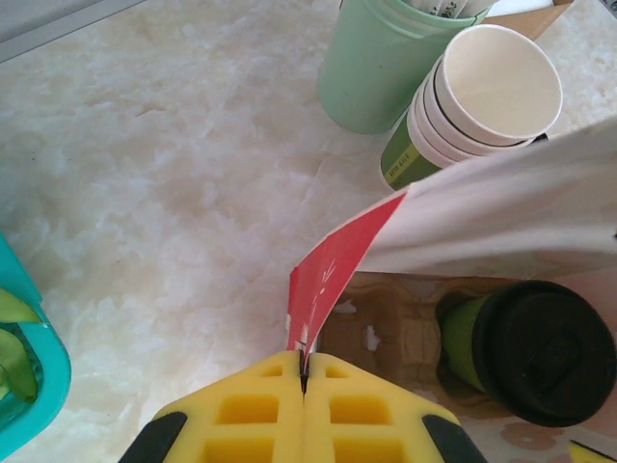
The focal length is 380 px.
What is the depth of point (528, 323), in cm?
22.3
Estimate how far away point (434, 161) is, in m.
0.296
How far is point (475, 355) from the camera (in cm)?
23.6
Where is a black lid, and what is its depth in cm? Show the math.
Pixel: (545, 356)
Endpoints: (504, 404), (584, 300)
Size in the image = sqrt((584 - 504)^2 + (404 - 300)^2) = 131 px
Actual size ≈ 7.9 cm
Distance from the camera = focal length * actual size / size in the image = 380 * 7.9 / 131 = 22.9 cm
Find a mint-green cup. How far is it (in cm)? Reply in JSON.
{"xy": [387, 45], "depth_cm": 29.0}
